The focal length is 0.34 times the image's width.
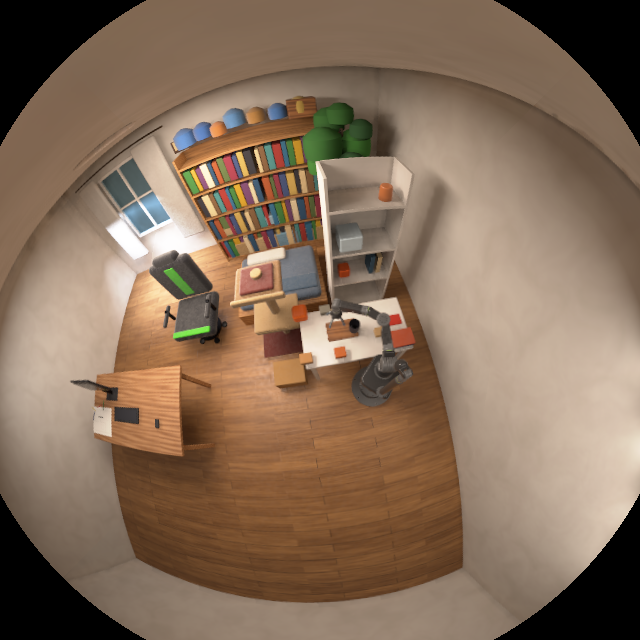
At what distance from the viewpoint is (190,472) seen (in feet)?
6.724

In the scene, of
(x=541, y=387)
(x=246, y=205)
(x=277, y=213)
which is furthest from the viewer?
(x=277, y=213)

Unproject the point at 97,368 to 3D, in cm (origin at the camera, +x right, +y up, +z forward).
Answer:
(-392.4, -85.5, 237.1)

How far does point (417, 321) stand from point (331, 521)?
8.962ft

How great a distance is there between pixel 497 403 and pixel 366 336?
1.337 meters

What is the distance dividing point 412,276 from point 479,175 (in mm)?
1733

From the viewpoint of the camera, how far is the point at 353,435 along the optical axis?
2202 millimetres

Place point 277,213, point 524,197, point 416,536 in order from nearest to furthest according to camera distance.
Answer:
point 524,197
point 416,536
point 277,213

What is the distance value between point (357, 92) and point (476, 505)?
5.094 metres

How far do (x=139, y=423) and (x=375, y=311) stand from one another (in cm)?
269.5

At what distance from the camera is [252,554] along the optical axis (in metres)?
1.516

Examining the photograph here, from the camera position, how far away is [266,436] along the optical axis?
2.263 metres

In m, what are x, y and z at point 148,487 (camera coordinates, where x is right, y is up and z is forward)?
(-2.595, -2.535, 1.882)

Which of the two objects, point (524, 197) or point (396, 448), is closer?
point (524, 197)

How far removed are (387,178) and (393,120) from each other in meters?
1.210

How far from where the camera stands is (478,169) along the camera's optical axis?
100.4cm

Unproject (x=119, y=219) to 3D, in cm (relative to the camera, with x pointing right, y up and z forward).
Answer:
(-335.8, 168.3, 229.8)

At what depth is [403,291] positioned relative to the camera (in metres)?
2.945

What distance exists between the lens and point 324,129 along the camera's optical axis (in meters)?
1.659

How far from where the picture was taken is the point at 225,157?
1.922 m

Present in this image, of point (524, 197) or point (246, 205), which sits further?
point (246, 205)

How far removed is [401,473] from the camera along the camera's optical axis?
6.352 ft

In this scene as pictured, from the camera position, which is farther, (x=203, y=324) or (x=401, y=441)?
(x=203, y=324)
